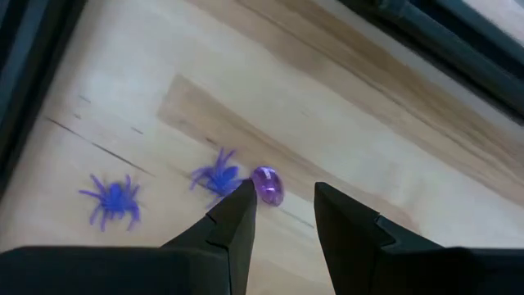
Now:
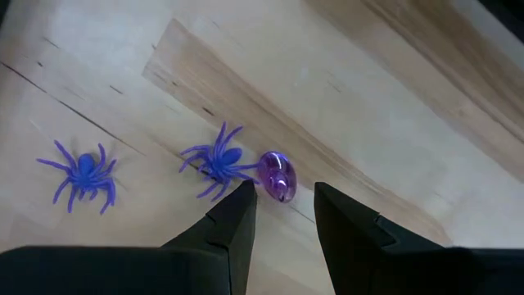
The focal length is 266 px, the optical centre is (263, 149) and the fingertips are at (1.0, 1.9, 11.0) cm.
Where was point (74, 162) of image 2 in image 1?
[105, 190]
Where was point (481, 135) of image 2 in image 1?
[420, 137]
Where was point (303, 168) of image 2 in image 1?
[287, 177]
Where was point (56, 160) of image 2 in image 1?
[91, 190]
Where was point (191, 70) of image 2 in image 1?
[194, 110]
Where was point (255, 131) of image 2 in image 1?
[247, 152]
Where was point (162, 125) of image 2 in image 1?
[174, 154]
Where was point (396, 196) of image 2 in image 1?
[363, 191]
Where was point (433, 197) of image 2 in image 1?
[393, 189]
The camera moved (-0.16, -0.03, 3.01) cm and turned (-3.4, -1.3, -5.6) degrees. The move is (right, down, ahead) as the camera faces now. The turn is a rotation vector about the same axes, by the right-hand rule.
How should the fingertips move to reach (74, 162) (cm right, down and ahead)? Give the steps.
In image 1: (105, 190)
Lens distortion: small
Corrected for the turn = (105, 190) rotated by (3.4, 1.3, 5.6) degrees = (111, 159)
Parallax in x = 111 - 74 = 37 px
Pixels from centre = 111 - 263 = -152 px
Depth = (focal length × move right - pixels from centre × move ahead) / parallax = (266 × (-0.16) - (-152) × 3.01) / 37 = (-42.56 - (-457.52)) / 37 = 414.96 / 37 = 11.2 cm
Right of the camera ≈ -8.1 cm
Down from the camera ≈ 0.6 cm
Offset = (right, down, depth) - fingertips = (-8.1, 0.6, 11.2) - (1.0, 1.9, 11.0) = (-9.1, -1.3, 0.2) cm
If I closed now, would that point be between the fingertips? no
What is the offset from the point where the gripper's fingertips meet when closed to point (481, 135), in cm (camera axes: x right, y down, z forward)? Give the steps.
In image 1: (420, 137)
Lens distortion: small
Corrected for the turn = (420, 137) rotated by (3.4, 1.3, 5.6) degrees = (430, 137)
Parallax in x = 430 - 481 = -51 px
Pixels from centre = 430 - 263 = 167 px
Depth = (focal length × move right - pixels from centre × move ahead) / parallax = (266 × (-0.16) - 167 × 3.01) / (-51) = (-42.56 - 502.67) / (-51) = -545.23 / (-51) = 10.7 cm
Right of the camera = (x - centre x) × depth / focal length = (481 - 263) × 10.7 / 266 = 8.8 cm
Down from the camera = (y - centre y) × depth / focal length = (135 - 149) × 10.7 / 266 = -0.6 cm
Offset = (right, down, depth) - fingertips = (8.8, -0.6, 10.7) - (1.0, 1.9, 11.0) = (7.8, -2.5, -0.3) cm
If I closed now, would that point be between the fingertips? no
